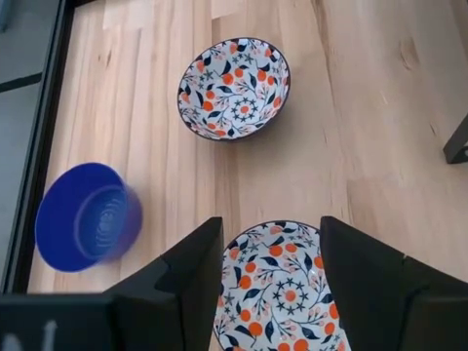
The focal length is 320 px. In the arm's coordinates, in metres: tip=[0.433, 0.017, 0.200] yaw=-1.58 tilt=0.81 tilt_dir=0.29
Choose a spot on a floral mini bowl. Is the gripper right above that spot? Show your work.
Floral mini bowl: at (274, 292)
Where the gripper would land: (325, 285)
Gap right in the picture ≈ -0.046 m
Gap up in the picture ≈ -0.005 m
Picture right, in the arm's axes = (cos(yaw), sin(yaw)) = (cos(-1.58), sin(-1.58)) = (-0.009, -1.000)
Picture up, in the arm's axes = (-sin(yaw), cos(yaw)) = (1.000, -0.009)
Move = gap right × picture right + gap up × picture up = -0.046 × (-0.009, -1.000) + (-0.005) × (1.000, -0.009) = (-0.005, 0.046) m
New position = tip + move = (0.433, 0.017) + (-0.005, 0.046) = (0.428, 0.063) m
Distance to move = √((-0.005)² + 0.046²) = 0.046 m
Lined up (within 0.02 m)? 0.046 ≥ 0.02, so no
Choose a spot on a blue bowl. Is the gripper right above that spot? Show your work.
Blue bowl: at (87, 216)
Where the gripper would land: (325, 285)
Gap right in the picture ≈ -0.276 m
Gap up in the picture ≈ 0.088 m
Picture right, in the arm's axes = (cos(yaw), sin(yaw)) = (cos(-1.58), sin(-1.58)) = (-0.009, -1.000)
Picture up, in the arm's axes = (-sin(yaw), cos(yaw)) = (1.000, -0.009)
Move = gap right × picture right + gap up × picture up = -0.276 × (-0.009, -1.000) + 0.088 × (1.000, -0.009) = (0.090, 0.275) m
New position = tip + move = (0.433, 0.017) + (0.090, 0.275) = (0.523, 0.292) m
Distance to move = √(0.090² + 0.275²) = 0.289 m
Lined up (within 0.02 m)? 0.289 ≥ 0.02, so no
